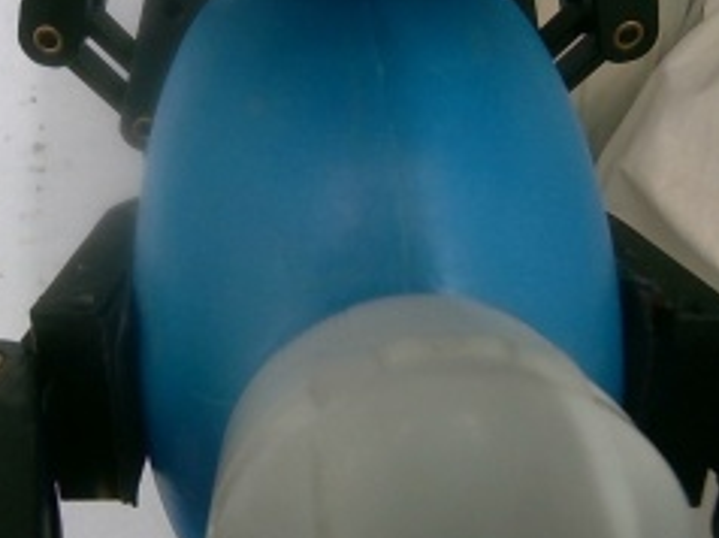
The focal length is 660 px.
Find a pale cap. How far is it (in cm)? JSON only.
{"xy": [436, 436], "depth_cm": 5.0}
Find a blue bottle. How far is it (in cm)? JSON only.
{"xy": [376, 182], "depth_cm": 6.7}
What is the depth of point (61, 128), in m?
0.31
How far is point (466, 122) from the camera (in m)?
0.07
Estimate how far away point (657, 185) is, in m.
0.39
